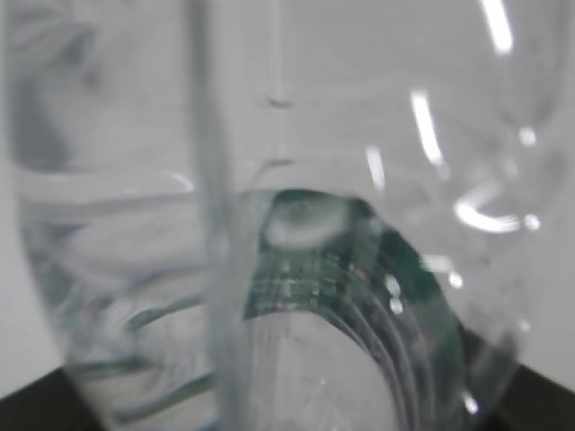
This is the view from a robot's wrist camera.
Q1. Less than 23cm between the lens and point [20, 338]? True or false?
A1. false

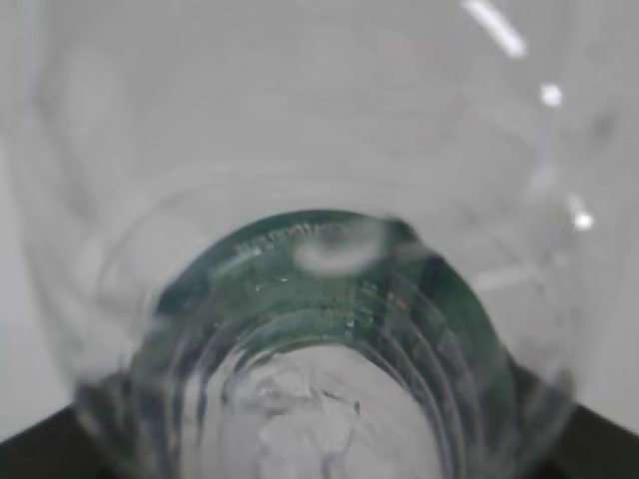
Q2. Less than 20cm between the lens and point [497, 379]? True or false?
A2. true

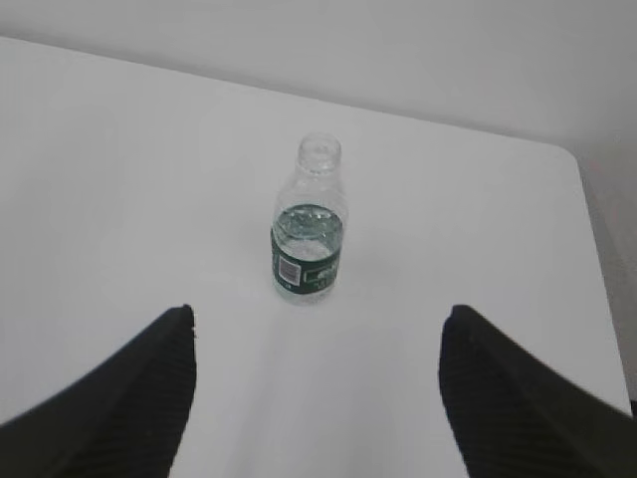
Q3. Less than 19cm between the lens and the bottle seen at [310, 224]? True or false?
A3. false

